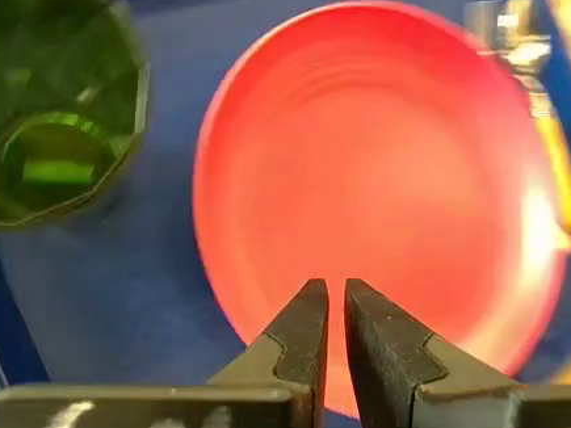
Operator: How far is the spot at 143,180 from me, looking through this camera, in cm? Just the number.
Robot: 24.2
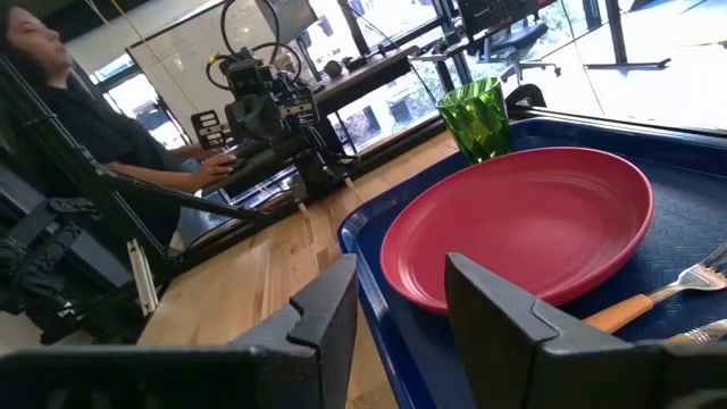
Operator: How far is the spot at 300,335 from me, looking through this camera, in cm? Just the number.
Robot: 6.0
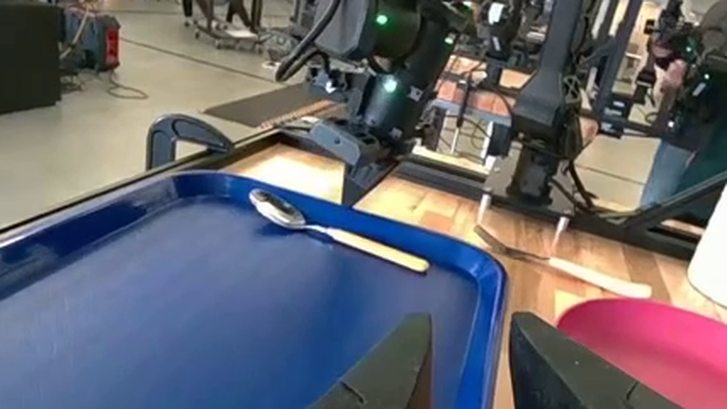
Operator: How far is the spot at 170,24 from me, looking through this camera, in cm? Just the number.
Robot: 556.4
